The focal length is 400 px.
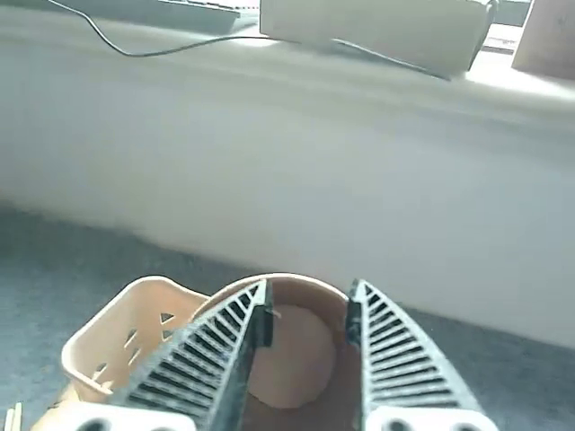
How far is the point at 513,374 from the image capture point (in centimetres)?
40.6

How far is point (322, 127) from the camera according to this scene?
0.40m

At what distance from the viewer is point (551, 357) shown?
1.411 feet

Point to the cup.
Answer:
(292, 346)

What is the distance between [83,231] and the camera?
0.54 meters

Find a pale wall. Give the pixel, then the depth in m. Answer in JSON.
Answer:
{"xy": [314, 161], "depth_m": 0.421}

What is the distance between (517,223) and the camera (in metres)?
0.39

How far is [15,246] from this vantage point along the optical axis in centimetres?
50.2

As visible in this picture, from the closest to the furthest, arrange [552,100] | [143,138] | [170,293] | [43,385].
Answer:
[170,293], [552,100], [43,385], [143,138]

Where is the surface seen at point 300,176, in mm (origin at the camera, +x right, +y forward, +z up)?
(3, 435, 43)

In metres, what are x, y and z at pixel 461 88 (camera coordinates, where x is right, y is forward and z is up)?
(0.130, 0.323, 0.102)

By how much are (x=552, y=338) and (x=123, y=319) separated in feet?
1.45

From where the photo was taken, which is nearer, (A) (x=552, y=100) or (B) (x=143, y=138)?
(A) (x=552, y=100)

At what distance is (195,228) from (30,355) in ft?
0.70

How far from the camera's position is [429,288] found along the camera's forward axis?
18.11 inches

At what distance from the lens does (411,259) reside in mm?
448

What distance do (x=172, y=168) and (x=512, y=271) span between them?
39.2 cm

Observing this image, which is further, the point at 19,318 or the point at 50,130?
the point at 50,130

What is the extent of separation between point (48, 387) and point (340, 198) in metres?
0.32
